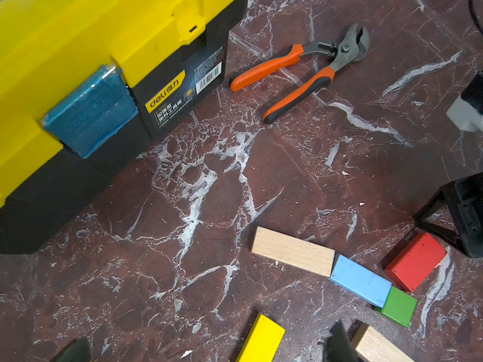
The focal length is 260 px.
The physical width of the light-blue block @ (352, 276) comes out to 3 centimeters.
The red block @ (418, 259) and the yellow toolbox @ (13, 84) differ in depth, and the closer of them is the yellow toolbox.
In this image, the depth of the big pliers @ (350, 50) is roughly 34 centimeters.
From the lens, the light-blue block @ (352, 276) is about 28 centimeters away.
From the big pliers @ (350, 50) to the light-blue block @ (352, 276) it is 28 centimeters.
